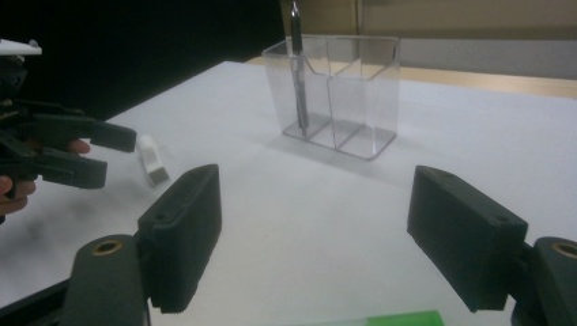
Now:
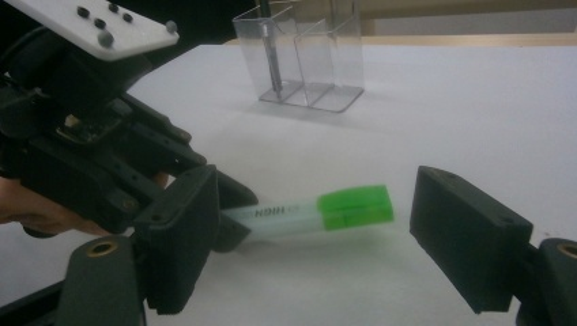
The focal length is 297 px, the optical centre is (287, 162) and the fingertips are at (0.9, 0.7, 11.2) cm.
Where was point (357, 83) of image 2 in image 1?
[390, 126]
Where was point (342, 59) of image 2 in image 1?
[376, 103]
